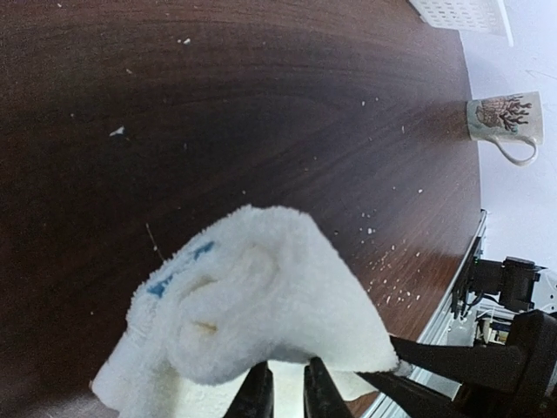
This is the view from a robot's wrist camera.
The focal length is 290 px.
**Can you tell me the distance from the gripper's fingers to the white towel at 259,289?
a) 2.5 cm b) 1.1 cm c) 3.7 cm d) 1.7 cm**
c

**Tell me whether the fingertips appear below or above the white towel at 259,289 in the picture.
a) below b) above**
a

